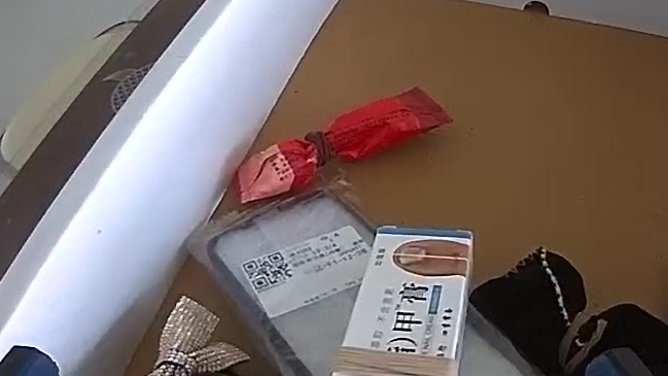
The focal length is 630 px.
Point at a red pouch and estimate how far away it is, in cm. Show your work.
Position in the image: (368, 131)
Endpoints: (238, 188), (434, 101)
Size in pixels = sqrt((434 - 238)^2 + (188 - 101)^2) = 214 px
Actual size: about 12.0 cm
Distance = focal length * actual size / size in pixels = 630 * 12.0 / 214 = 35.3 cm
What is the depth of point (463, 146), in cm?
35.4
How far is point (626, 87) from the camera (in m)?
0.373
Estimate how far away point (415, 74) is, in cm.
39.7
